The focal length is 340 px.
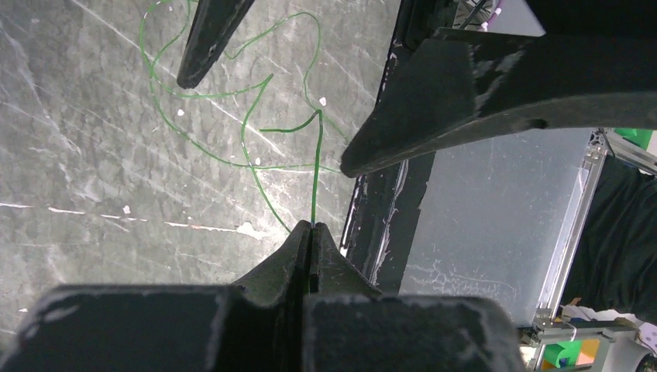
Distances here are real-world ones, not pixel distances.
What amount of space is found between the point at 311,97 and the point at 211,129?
12.2cm

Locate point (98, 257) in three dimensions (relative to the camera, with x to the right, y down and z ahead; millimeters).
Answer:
(-231, 70, 333)

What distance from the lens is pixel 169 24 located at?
12.67 inches

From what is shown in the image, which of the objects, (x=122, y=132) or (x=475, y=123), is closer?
(x=475, y=123)

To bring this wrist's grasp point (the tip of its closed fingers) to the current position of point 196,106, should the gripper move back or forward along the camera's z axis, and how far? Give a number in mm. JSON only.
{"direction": "forward", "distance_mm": 197}

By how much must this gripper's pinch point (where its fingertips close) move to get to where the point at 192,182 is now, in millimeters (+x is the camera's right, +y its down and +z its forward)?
(-139, -24, 209)

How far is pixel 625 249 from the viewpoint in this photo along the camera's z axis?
2.757ft

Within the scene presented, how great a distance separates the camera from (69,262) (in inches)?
12.73

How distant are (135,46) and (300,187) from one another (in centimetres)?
22.3

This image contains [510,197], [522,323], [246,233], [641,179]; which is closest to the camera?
[246,233]

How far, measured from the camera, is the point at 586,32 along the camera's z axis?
91 millimetres

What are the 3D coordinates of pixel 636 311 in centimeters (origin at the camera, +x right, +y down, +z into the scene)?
(82.5, 32.8, 88.6)

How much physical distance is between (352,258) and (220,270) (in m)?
0.176

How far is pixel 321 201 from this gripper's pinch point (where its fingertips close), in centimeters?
28.1

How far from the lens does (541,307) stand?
27.71 inches

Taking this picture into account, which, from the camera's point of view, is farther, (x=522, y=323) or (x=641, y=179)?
(x=641, y=179)

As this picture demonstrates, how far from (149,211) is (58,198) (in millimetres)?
78

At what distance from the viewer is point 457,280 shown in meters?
0.566

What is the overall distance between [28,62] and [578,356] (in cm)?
112.4

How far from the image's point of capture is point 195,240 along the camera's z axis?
1.218 feet

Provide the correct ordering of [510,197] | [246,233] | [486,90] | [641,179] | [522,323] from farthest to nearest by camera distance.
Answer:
1. [641,179]
2. [522,323]
3. [510,197]
4. [246,233]
5. [486,90]

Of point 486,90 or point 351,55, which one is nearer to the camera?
point 486,90

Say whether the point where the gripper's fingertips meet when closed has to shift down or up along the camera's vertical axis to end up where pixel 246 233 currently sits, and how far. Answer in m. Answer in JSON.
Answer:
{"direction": "down", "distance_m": 0.036}

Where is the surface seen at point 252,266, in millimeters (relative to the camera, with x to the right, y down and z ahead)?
(-91, 95, 405)

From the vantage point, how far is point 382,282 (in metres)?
0.492

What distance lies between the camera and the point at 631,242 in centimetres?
83.6

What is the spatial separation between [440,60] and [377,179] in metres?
0.332
